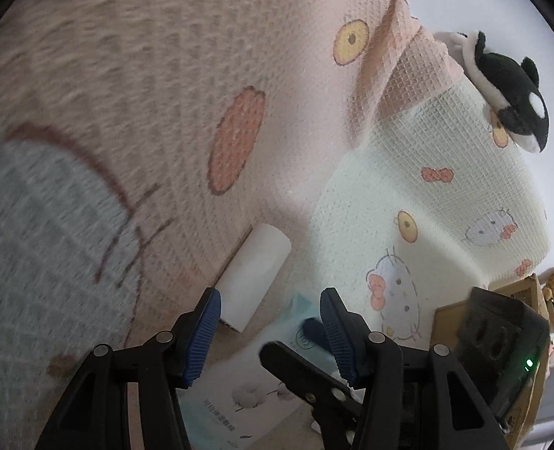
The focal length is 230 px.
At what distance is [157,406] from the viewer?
0.041 meters

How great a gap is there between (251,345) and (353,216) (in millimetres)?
219

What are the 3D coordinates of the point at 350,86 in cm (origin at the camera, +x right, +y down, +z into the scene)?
(9.4, -17.7, 24.4)

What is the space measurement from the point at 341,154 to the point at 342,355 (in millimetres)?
301

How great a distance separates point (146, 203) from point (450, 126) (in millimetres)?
365

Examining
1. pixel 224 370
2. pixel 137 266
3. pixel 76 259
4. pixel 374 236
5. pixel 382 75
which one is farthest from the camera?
pixel 374 236

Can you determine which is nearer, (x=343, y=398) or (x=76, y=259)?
(x=76, y=259)

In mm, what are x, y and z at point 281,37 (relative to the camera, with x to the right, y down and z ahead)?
(3, -104, 97)

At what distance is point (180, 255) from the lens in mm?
114

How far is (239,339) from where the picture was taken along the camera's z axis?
0.201 m

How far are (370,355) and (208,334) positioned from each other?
6.9 centimetres

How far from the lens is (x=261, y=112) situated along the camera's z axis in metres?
0.132

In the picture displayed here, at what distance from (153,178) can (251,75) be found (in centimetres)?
7.0

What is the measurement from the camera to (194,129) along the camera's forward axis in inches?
3.02

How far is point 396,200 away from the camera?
14.46 inches

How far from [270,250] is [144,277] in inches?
5.30

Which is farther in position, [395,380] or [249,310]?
[249,310]

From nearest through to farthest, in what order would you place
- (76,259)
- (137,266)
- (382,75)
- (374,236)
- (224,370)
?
(76,259) → (137,266) → (224,370) → (382,75) → (374,236)

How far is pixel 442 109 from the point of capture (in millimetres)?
226

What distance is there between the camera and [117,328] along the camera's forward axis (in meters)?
0.073

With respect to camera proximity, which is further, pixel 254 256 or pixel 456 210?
pixel 456 210

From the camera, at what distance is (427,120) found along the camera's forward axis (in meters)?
0.253

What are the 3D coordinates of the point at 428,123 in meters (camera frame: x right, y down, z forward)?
(0.218, -0.148, 0.255)
